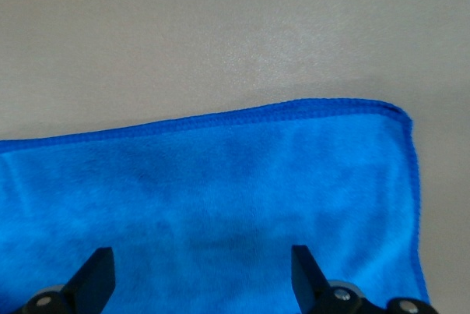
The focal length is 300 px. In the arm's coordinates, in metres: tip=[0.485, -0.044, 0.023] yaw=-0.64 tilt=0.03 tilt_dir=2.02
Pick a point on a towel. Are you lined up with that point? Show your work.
Towel: at (201, 202)
Where the gripper would land: (206, 234)
Gap right in the picture ~ -0.003 m
Gap up in the picture ~ 0.020 m
Picture right, in the arm's axes = (cos(yaw), sin(yaw)) = (cos(-0.64), sin(-0.64)) = (0.802, -0.597)
Picture up, in the arm's axes = (-sin(yaw), cos(yaw)) = (0.597, 0.802)
Move = gap right * picture right + gap up * picture up = -0.003 * (0.802, -0.597) + 0.020 * (0.597, 0.802) = (0.010, 0.018) m
Goal = tip + move = (0.485, -0.044) + (0.010, 0.018) = (0.495, -0.026) m
Distance to move = sqrt(0.010**2 + 0.018**2) = 0.021 m
Lined up (within 0.02 m)? 0.021 >= 0.02, so no
